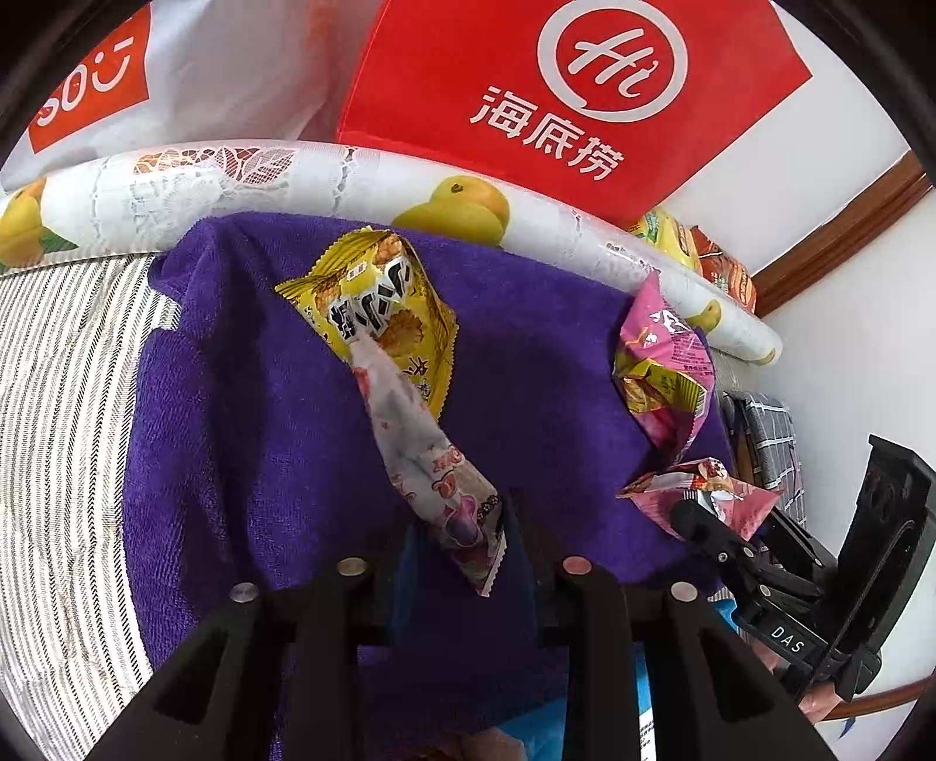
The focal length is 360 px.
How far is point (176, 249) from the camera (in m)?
0.11
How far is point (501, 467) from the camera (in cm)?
16.9
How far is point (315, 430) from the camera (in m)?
0.14
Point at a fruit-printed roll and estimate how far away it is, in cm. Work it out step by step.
Pixel: (433, 476)
Edges: (394, 485), (450, 441)
Span in pixels = sqrt((450 - 394)^2 + (485 - 441)^2) = 71 px
True span ≈ 2.0 cm
Distance from the camera = focal length * true span / span in pixels = 360 * 2.0 / 71 = 10.1 cm
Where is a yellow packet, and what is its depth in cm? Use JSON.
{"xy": [368, 281], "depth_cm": 11.0}
